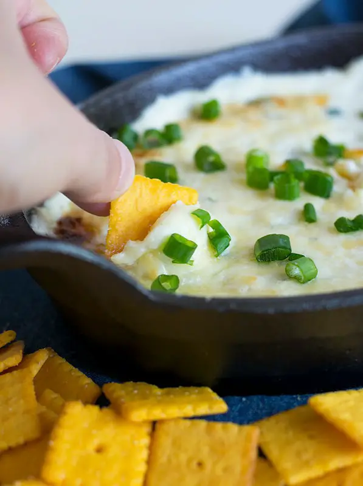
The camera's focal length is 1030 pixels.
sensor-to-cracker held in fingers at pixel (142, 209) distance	25 centimetres.
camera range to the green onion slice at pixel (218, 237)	26 centimetres.
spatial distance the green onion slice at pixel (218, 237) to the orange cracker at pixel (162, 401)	5 centimetres.
